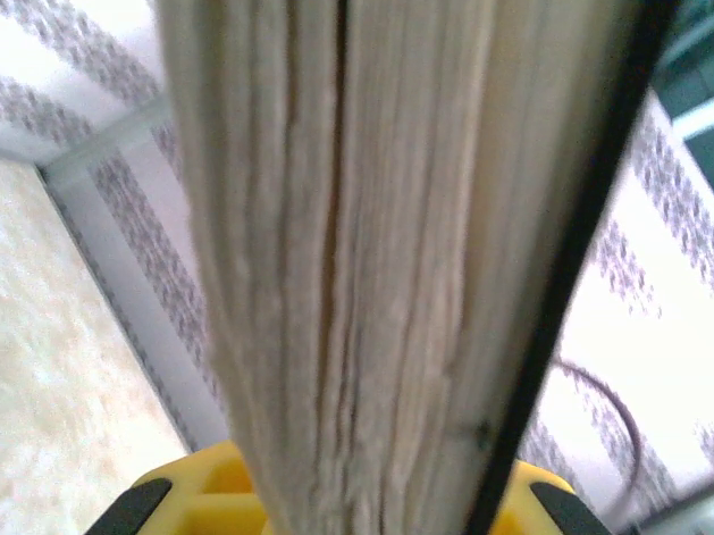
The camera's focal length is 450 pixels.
What's the z-distance of pixel 14,458 from the camera?
A) 0.191m B) 0.408m
B
I'd like the distance from the camera to pixel 601,510.
A) 0.741m B) 1.362m
A
Pixel 60,392 or pixel 670,189: which one is farther away from the camera?
A) pixel 60,392 B) pixel 670,189
B
Is pixel 673,249 farther from the camera than pixel 92,502?
A) Yes B) No
A
Where along the depth axis is pixel 577,349, counting from the camera?
A) 2.663m B) 1.137m C) 0.743m D) 1.740m
C
